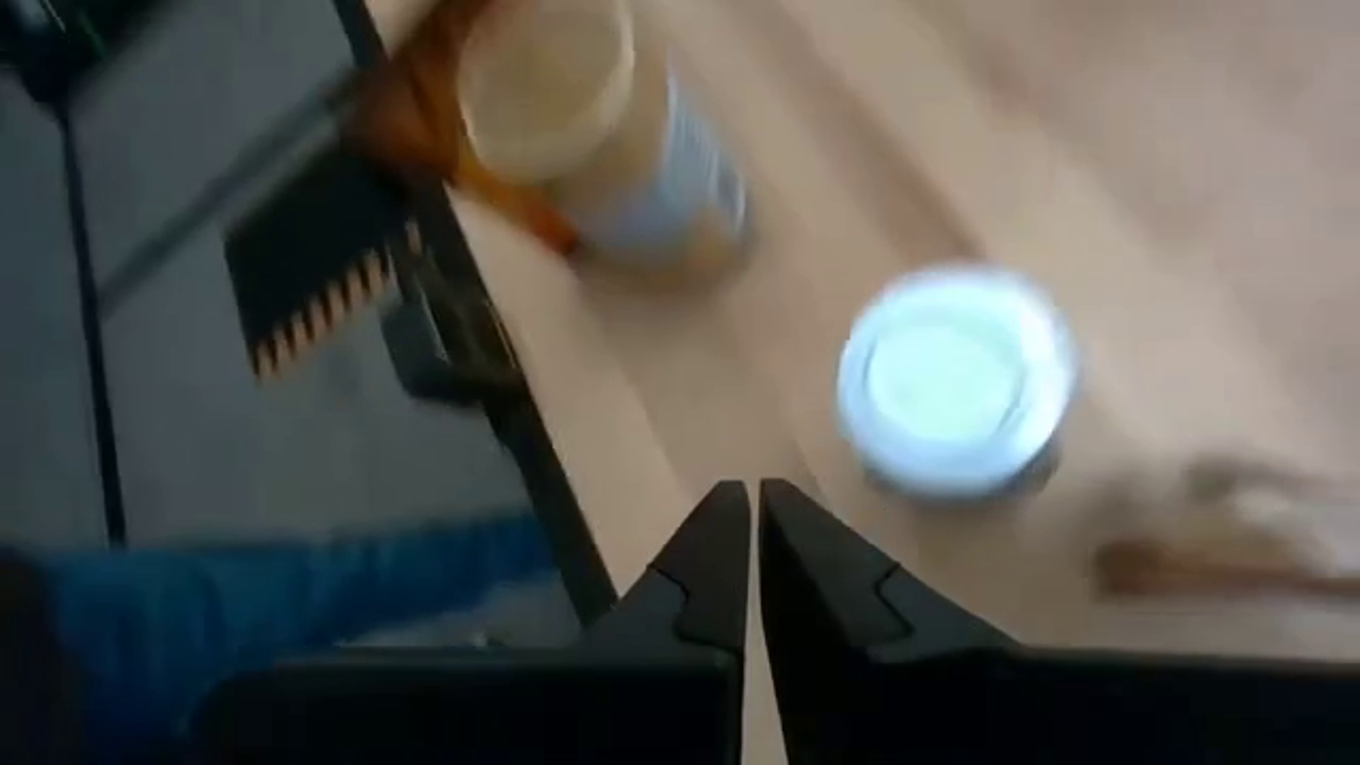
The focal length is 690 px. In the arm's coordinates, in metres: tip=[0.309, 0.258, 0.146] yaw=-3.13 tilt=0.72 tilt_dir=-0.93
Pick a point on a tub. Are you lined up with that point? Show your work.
Tub: at (574, 107)
Spot straight below the gripper: (910, 516)
Gap right in the image ≈ -0.064 m
Gap up in the image ≈ 0.110 m
Image right, in the arm's axes = (cos(yaw), sin(yaw)) = (cos(-3.13), sin(-3.13)) = (-1.000, -0.012)
Image up, in the arm's axes = (-sin(yaw), cos(yaw)) = (0.012, -1.000)
Move = gap right × image right + gap up × image up = -0.064 × (-1.000, -0.012) + 0.110 × (0.012, -1.000) = (0.065, -0.109) m
Target = tip + move = (0.309, 0.258) + (0.065, -0.109) = (0.374, 0.149) m
Length of the move = √(0.065² + (-0.109)²) = 0.127 m
Lined up (within 0.02 m)? 0.127 ≥ 0.02, so no
